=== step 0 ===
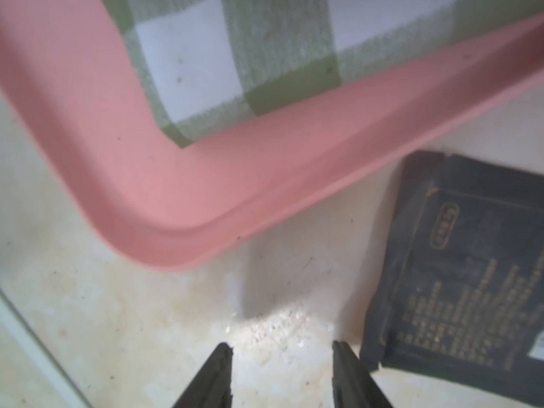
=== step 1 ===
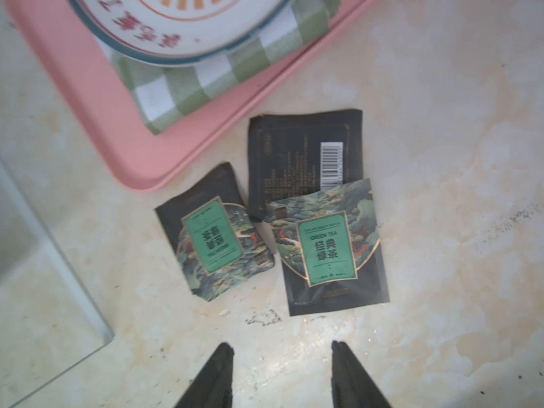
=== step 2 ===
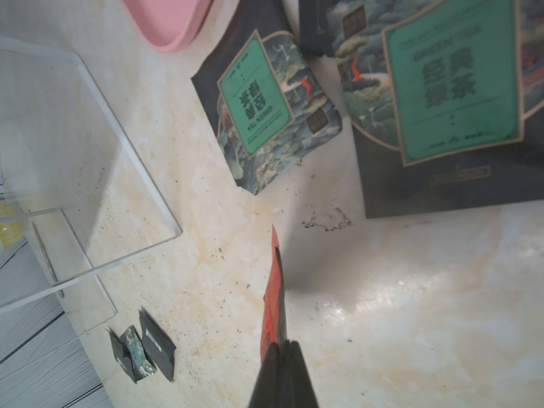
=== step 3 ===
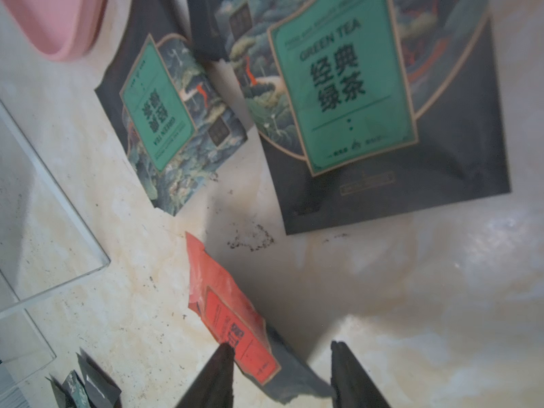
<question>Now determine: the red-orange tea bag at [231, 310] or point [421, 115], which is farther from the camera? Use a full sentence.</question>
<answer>Looking at the red-orange tea bag at [231, 310] and point [421, 115], the one further back is the red-orange tea bag at [231, 310].</answer>
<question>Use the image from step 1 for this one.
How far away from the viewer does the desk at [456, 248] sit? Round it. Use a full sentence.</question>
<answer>The desk at [456, 248] is at a depth of 6 inches.</answer>
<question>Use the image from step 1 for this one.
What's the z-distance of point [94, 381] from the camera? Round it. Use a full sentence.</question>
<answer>From where the picture was taken, point [94, 381] is about 9 inches away.</answer>
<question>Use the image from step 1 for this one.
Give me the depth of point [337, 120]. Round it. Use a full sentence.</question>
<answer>The camera sees point [337, 120] at a depth of 7 inches.</answer>
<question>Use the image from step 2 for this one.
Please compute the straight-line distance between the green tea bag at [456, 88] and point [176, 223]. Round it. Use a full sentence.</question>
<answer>Point [176, 223] lies at a distance from the green tea bag at [456, 88] of about 8 inches.</answer>
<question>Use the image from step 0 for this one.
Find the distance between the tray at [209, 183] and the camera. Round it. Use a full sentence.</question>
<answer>The camera's distance to the tray at [209, 183] comes out to 3 inches.</answer>
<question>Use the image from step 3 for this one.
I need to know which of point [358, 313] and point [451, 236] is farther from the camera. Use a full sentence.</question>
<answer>Comparing point [451, 236] and point [358, 313], the more distant object is point [358, 313].</answer>
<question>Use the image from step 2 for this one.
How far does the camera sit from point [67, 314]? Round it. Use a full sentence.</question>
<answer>In camera coordinates, point [67, 314] has a depth of 26 inches.</answer>
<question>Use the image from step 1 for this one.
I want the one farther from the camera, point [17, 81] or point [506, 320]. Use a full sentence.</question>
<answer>When point [17, 81] and point [506, 320] are compared by camera distance, the farther is point [17, 81].</answer>
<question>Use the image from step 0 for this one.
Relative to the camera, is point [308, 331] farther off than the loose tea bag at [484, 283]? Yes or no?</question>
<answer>yes</answer>
